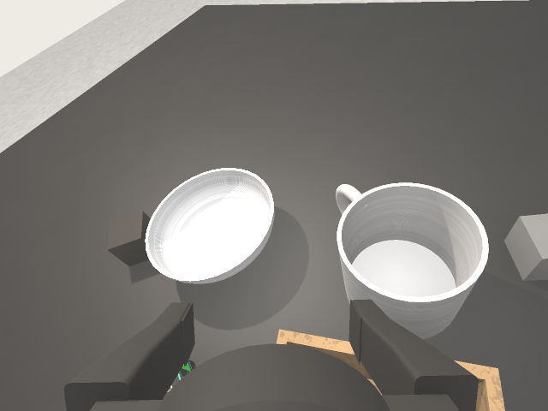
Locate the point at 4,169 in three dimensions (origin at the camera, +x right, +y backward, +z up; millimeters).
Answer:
(-488, -557, 66)

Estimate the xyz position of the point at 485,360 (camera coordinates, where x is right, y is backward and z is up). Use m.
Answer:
(0.147, -0.213, -0.108)

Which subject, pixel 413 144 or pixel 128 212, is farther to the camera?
pixel 128 212

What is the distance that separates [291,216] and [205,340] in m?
0.147

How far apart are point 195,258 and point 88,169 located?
0.289m

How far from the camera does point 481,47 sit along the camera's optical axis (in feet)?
1.405

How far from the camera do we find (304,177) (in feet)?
1.185

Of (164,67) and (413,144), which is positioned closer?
(413,144)

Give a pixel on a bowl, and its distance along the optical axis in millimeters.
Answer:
[211, 226], 345 millimeters

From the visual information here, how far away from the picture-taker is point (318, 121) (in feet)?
1.373

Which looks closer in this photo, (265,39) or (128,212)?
(128,212)

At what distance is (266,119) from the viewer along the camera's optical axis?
45.0 cm

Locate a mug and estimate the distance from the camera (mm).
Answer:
(410, 253), 269 mm

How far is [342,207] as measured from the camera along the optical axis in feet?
0.908

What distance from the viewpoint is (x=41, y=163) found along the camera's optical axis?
537 millimetres

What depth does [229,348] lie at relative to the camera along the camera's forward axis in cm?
26.1

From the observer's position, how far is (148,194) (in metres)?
0.412

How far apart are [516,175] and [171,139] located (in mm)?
441

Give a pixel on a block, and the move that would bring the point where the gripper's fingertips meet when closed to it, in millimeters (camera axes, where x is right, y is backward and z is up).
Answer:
(129, 238), offset (-148, -187, 15)

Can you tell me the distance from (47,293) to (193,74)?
450 millimetres
